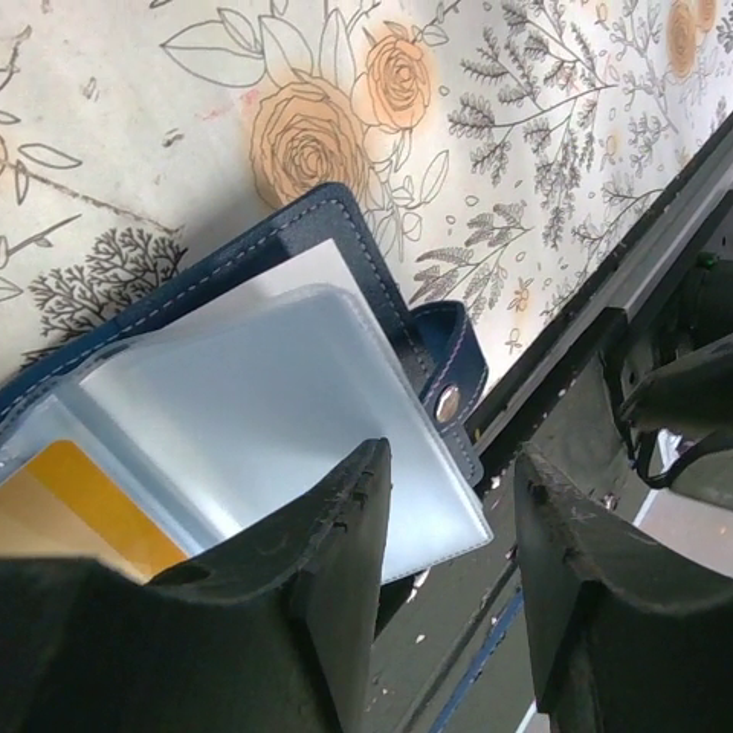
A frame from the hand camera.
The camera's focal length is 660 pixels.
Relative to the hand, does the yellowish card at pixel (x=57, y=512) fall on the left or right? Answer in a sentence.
The lateral correction needed for the yellowish card at pixel (x=57, y=512) is to the left.
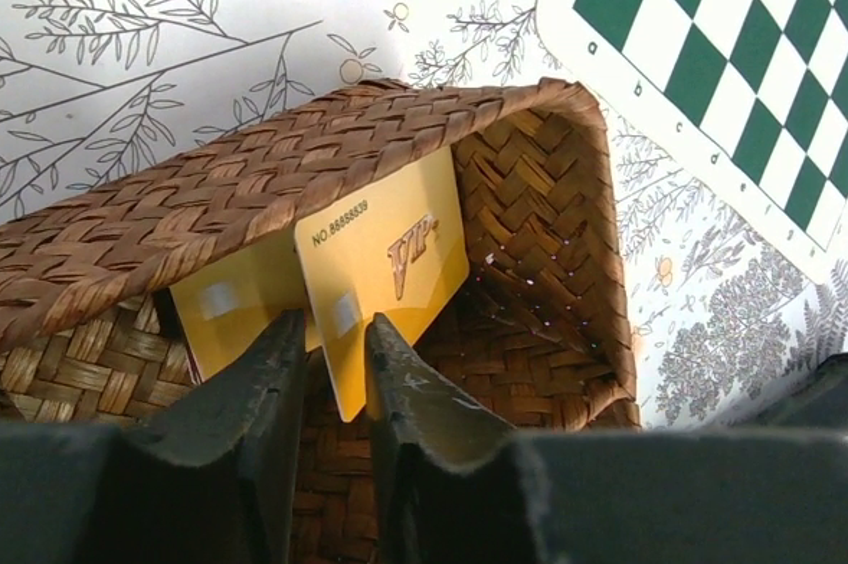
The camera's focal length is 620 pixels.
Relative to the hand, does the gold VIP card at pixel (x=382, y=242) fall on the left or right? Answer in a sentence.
The lateral correction needed for the gold VIP card at pixel (x=382, y=242) is to the right.
